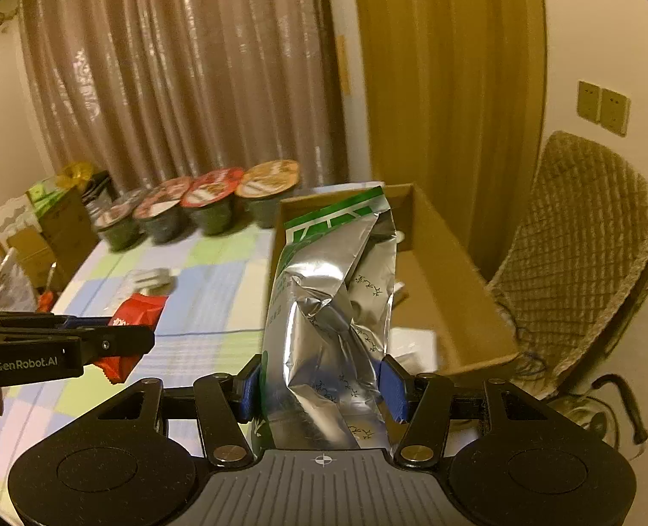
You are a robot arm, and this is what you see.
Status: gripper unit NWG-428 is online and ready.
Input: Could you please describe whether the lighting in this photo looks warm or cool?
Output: Warm, yellowish indoor lighting
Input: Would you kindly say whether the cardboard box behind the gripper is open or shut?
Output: It is open
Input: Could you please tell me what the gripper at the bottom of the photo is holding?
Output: A shiny silver foil pouch
Input: What's the distance from my viewpoint to the spot at pixel (244, 92)?
Output: 139.3 cm.
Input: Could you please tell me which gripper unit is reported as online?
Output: The gripper unit reported as online is NWG-428.
Input: Let me know the depth of the spot at pixel (500, 183).
Output: 79.9 cm.
Input: What's the z-distance of the spot at pixel (171, 55) from the camera?
Output: 119.0 cm.
Input: When you look at this photo, can you tell me which of the two, the tall silver-and-green foil pouch located at (332, 314) or the spot at pixel (333, 197), is positioned farther away from the camera that took it?
Output: The spot at pixel (333, 197).
